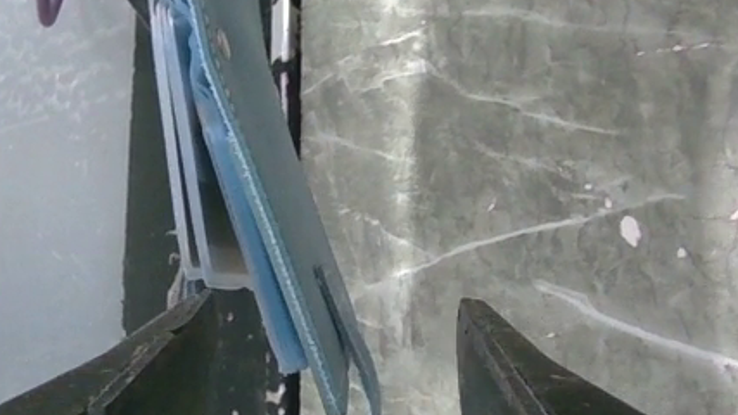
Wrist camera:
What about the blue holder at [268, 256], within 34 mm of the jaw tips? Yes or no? yes
